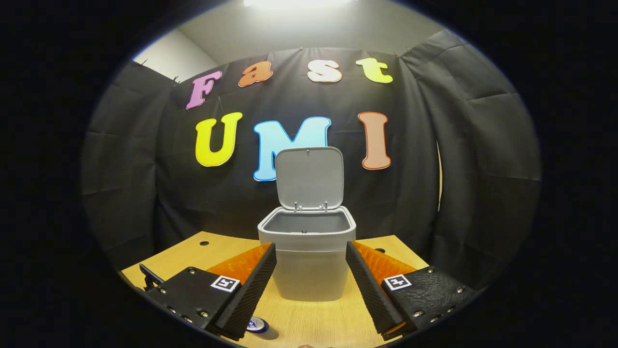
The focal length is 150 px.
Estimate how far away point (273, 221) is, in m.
0.368
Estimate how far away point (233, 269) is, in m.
0.082
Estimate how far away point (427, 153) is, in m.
0.589
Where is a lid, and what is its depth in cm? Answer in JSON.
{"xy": [307, 166], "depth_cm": 41.4}
